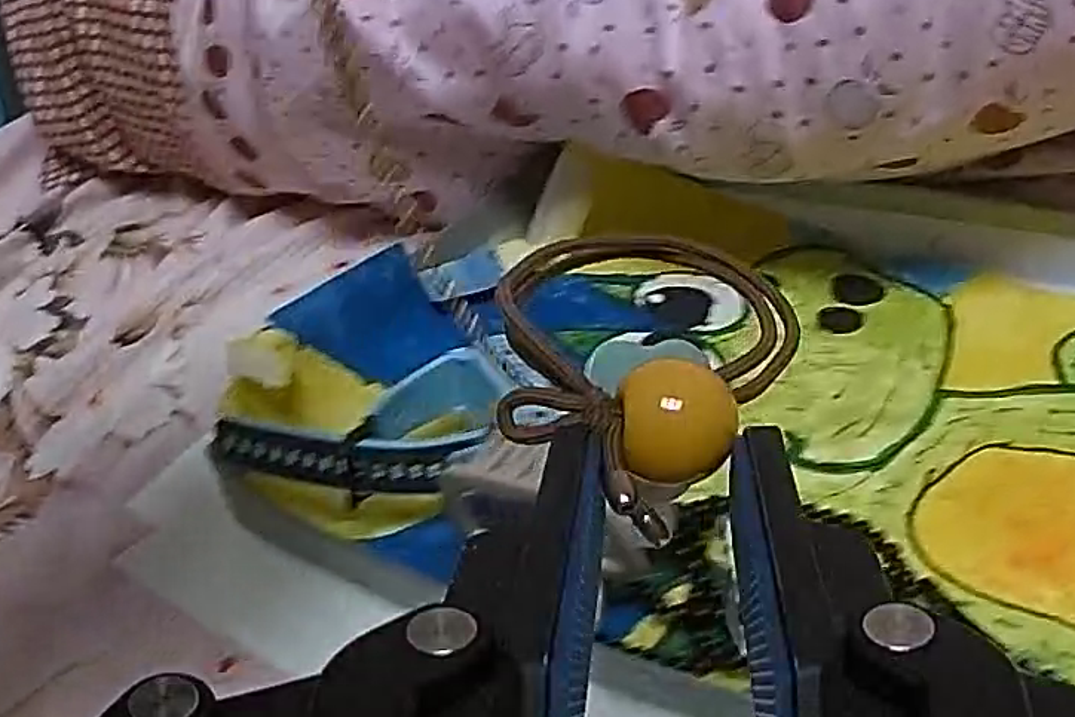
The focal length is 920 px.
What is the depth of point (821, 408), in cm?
32.4
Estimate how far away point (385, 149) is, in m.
0.413
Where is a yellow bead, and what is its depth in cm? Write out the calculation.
Position in the image: (674, 404)
Endpoints: (676, 359), (683, 483)
Size in the image = sqrt((683 - 676)^2 + (483 - 359)^2) = 124 px
Physical size ≈ 1.8 cm
Depth = focal length * physical size / size in the image = 920 * 1.8 / 124 = 13.4 cm
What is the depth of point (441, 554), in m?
0.257
